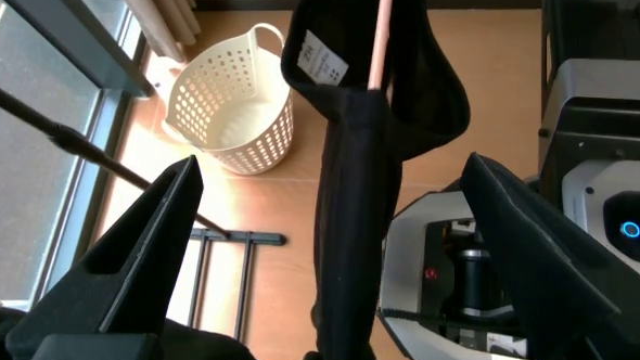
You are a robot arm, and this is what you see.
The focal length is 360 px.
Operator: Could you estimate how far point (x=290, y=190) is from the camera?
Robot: 4.2 ft
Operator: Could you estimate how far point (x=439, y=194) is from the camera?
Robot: 3.2 ft
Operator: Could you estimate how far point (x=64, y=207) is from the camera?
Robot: 4.1 ft
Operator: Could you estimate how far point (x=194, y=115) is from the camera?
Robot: 4.1 ft
